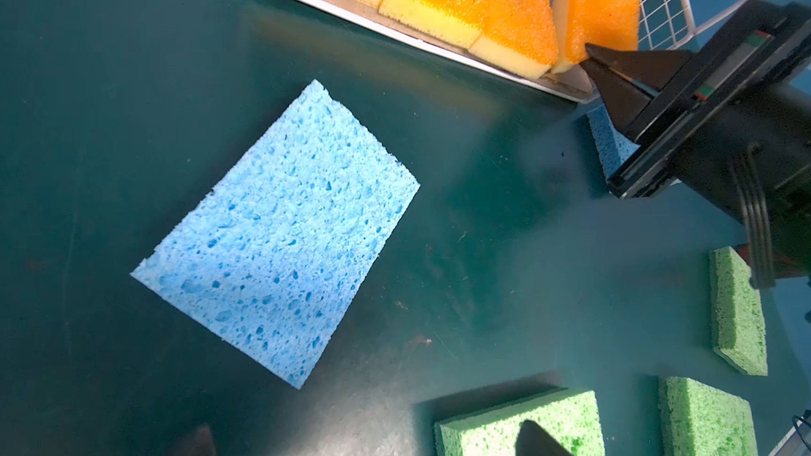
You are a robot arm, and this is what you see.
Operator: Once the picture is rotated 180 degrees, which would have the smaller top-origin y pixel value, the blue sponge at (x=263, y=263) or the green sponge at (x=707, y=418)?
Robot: the green sponge
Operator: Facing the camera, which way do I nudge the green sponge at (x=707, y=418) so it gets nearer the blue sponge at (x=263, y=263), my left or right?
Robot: right
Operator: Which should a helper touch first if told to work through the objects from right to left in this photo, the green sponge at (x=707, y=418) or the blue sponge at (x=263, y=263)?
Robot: the green sponge
